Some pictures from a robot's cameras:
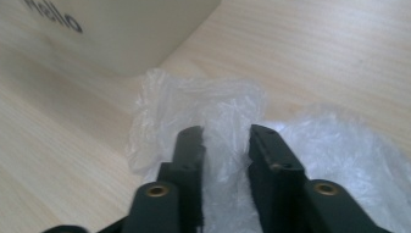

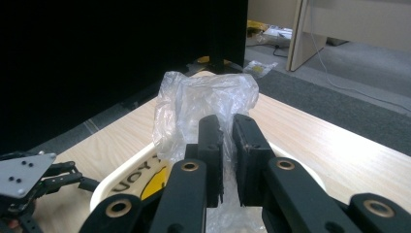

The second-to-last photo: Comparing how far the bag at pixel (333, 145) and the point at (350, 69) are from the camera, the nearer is the bag at pixel (333, 145).
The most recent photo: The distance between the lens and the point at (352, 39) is 51.8 inches.
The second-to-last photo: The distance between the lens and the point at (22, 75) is 9.2 inches.
